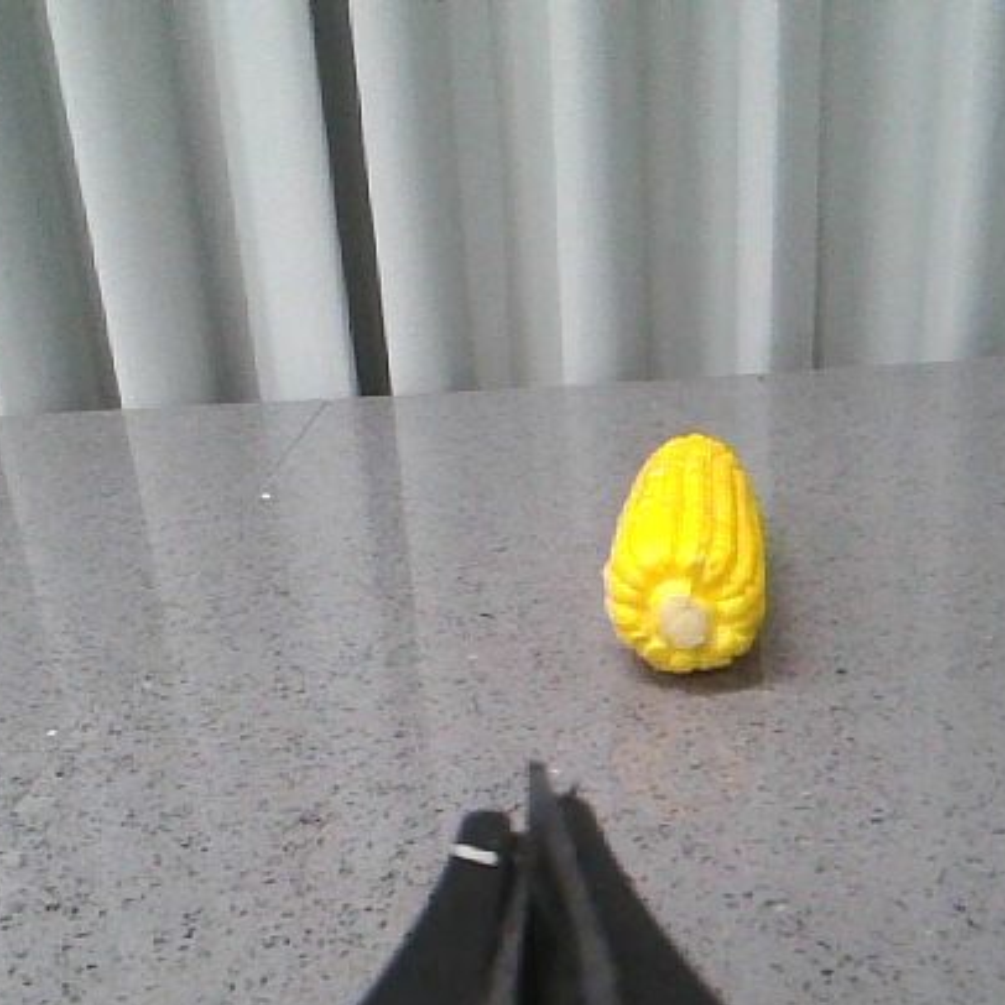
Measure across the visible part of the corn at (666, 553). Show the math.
Real span ~ 4.7 cm
Opposite edges: (612, 553), (763, 553)
Span in pixels = 763 - 612 = 151 px
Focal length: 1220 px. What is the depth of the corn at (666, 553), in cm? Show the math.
Depth = focal length * real span / span in pixels = 1220 * 4.7 / 151 = 38.0 cm
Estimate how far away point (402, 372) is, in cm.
78.2
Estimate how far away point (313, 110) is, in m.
0.732
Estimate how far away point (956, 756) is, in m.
0.327
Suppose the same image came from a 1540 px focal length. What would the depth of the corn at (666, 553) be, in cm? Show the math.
Depth = focal length * real span / span in pixels = 1540 * 4.7 / 151 = 47.9 cm
